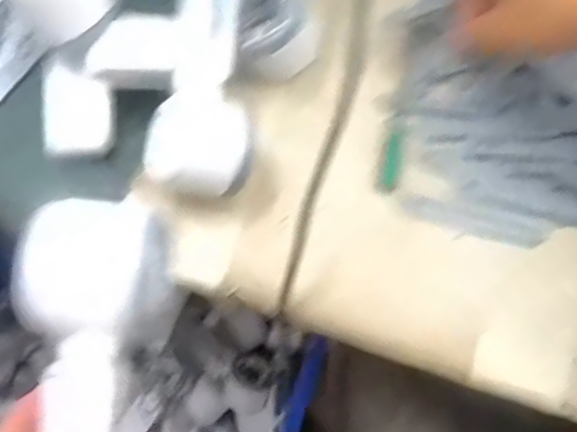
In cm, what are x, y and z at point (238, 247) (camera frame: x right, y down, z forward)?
(-3.4, 2.1, 43.1)

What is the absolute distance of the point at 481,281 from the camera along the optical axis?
1.458 ft

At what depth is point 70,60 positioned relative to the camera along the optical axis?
448 millimetres

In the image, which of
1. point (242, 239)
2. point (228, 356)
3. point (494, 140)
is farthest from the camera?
point (228, 356)

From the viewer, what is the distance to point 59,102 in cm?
43.9

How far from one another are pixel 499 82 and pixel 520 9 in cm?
7.1

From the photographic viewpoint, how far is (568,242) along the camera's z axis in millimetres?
449

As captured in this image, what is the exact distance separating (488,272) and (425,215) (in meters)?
0.054

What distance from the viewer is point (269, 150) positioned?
1.505ft

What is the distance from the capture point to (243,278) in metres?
0.426

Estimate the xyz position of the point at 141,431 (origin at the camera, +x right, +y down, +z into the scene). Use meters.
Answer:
(-0.183, 0.267, 0.788)

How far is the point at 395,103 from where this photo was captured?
1.578 ft

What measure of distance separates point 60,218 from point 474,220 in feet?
0.935

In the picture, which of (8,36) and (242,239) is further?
(8,36)

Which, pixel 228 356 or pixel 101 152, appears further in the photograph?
pixel 228 356

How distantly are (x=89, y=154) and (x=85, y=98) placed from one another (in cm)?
3.8

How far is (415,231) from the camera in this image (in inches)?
17.85

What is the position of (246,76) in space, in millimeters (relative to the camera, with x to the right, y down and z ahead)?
(-31, -96, 470)

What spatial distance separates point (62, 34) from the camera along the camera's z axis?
1.401ft

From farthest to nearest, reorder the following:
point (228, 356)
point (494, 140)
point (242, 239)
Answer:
point (228, 356)
point (494, 140)
point (242, 239)

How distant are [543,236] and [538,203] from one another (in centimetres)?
2.3

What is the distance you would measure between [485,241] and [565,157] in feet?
0.261
